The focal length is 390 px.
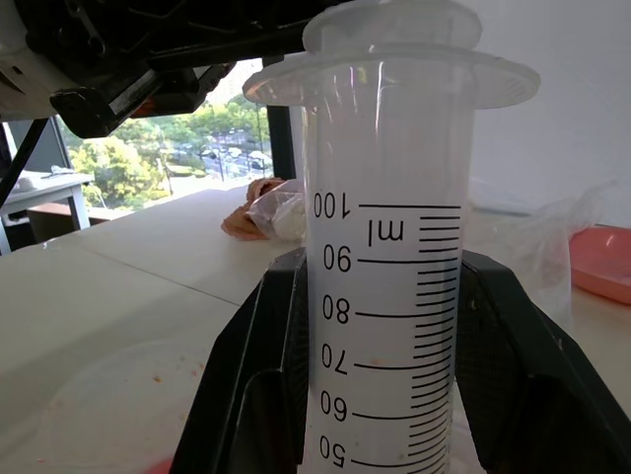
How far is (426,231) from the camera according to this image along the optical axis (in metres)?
0.073

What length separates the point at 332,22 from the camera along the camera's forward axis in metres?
0.075

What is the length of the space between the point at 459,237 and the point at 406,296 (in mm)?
17

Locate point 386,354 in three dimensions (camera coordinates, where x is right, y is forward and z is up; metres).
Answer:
(0.015, 0.076, -0.023)

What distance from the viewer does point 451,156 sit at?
75mm

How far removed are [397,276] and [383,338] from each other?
1.2cm

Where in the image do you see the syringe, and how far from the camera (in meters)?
[385, 297], 0.074 meters

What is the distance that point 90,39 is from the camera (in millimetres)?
101

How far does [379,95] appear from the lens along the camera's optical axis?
7.1 centimetres

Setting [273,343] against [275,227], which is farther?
[275,227]

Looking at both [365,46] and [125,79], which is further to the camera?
[125,79]

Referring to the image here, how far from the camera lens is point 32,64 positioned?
0.359 ft

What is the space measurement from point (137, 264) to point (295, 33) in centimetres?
49.3

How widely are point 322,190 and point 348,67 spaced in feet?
0.077

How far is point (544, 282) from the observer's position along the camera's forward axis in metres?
0.356

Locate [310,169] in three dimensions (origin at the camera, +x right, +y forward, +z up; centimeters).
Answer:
(0.0, 8.1, 1.4)

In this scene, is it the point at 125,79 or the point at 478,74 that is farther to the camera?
the point at 125,79

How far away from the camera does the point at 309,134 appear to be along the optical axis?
3.20 inches
